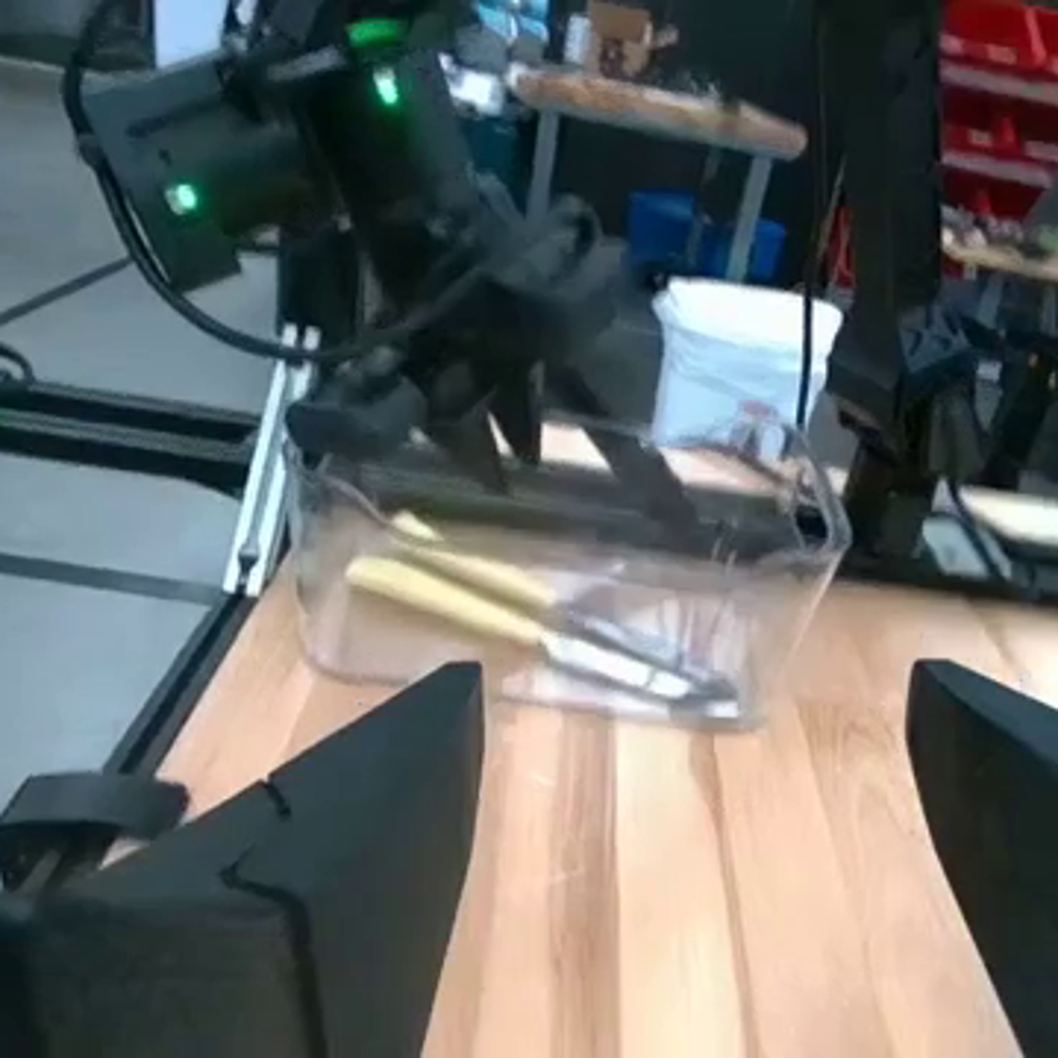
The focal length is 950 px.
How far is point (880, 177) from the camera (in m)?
0.48
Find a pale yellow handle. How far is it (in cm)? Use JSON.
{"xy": [392, 577], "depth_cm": 43.9}
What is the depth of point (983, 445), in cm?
56.8
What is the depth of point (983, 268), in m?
3.01
